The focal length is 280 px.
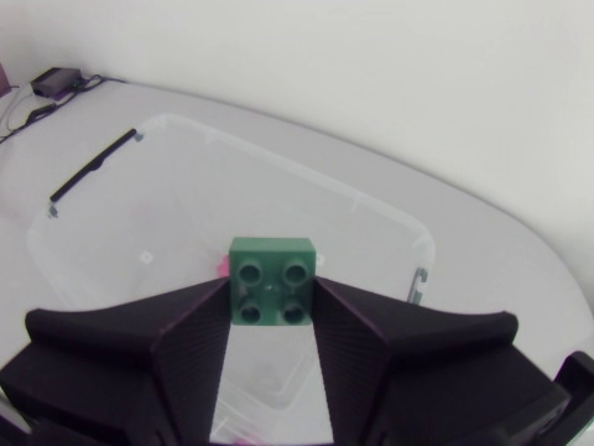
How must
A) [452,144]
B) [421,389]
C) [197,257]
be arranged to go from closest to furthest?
[421,389]
[197,257]
[452,144]

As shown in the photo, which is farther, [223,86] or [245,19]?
[223,86]

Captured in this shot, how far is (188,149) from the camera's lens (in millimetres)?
256

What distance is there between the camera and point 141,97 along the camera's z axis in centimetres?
57.3

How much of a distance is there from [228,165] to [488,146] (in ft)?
1.497

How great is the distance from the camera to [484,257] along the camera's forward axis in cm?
40.8

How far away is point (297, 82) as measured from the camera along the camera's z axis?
481 millimetres

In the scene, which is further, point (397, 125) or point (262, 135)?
point (262, 135)

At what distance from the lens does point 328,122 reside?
527mm

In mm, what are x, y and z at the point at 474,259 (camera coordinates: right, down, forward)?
(299, 64, 403)

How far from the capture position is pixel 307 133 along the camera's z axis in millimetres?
533

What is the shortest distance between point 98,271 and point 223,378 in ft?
0.720

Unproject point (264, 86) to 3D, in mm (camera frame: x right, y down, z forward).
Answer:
(-62, -273, 513)

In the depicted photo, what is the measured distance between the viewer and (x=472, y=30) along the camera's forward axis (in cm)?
28.4

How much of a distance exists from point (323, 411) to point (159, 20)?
759 millimetres

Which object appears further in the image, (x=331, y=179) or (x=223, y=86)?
(x=223, y=86)

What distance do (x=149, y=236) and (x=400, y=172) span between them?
44.1 cm

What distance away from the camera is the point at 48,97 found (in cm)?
56.5

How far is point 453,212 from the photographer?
0.459 m

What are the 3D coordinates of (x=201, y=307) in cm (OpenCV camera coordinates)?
(-2.3, 2.1, 6.5)

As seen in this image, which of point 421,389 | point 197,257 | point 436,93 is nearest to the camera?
point 421,389

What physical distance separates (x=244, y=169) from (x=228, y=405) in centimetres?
24.9

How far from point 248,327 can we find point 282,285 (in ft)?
0.782
